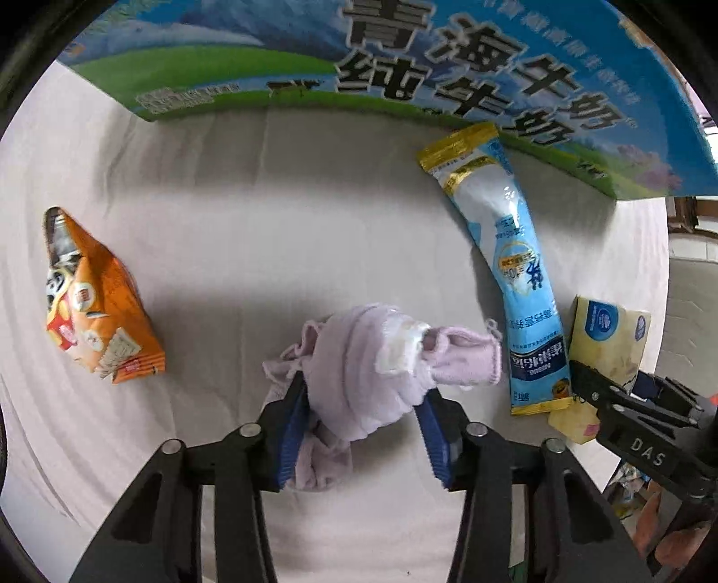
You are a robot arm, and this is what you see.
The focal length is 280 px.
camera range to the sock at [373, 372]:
9 cm
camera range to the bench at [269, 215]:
13 cm
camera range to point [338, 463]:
11 cm
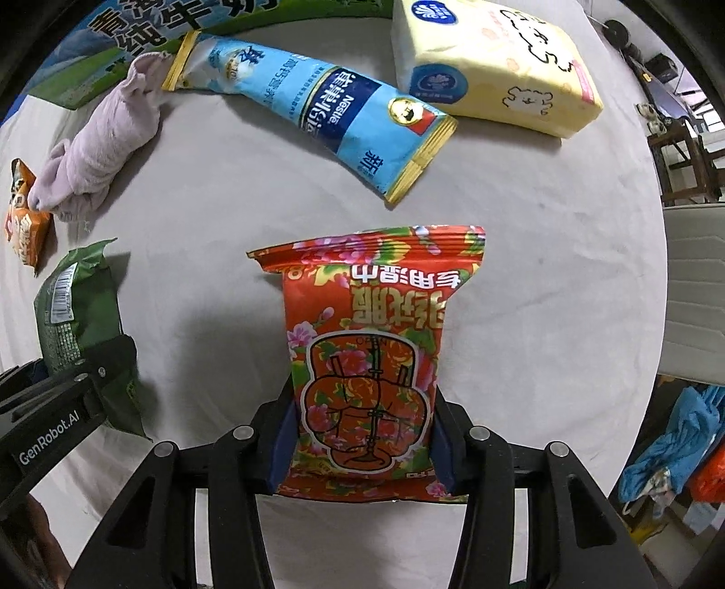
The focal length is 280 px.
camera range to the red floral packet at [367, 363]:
8 cm
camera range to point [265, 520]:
12 cm
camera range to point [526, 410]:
11 cm
